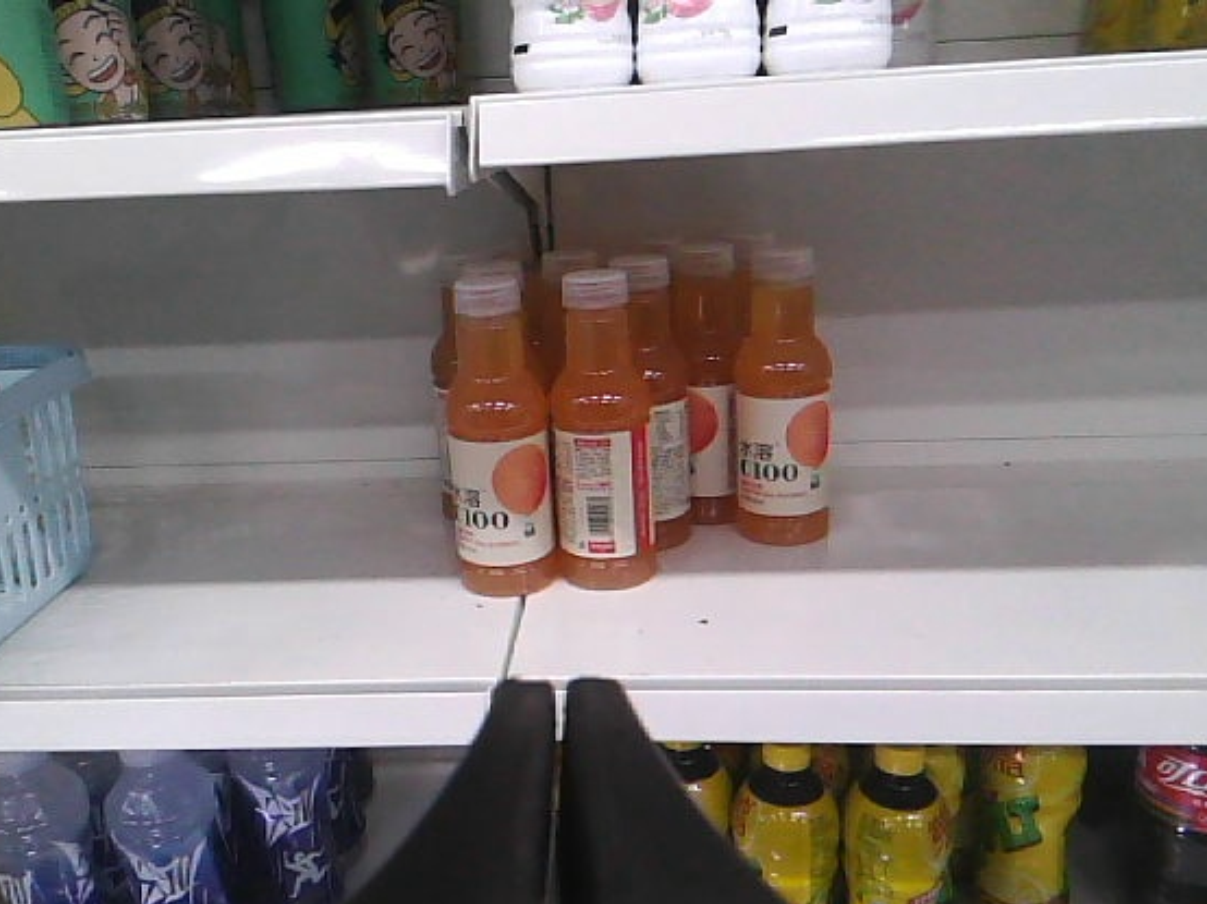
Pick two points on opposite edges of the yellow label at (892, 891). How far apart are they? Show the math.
True size ≈ 5.1 cm
Endpoints: (851, 889), (936, 894)
Size in pixels = √((936 - 851)² + (894 - 889)²) = 85 px
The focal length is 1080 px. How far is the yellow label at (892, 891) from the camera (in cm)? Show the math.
Distance = focal length · true size / size in pixels = 1080 · 5.1 / 85 = 64.8 cm
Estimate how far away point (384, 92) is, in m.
0.73
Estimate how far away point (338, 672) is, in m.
0.61
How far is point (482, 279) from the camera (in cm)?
64.1
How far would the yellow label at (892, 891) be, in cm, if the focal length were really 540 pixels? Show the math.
Distance = focal length · true size / size in pixels = 540 · 5.1 / 85 = 32.4 cm
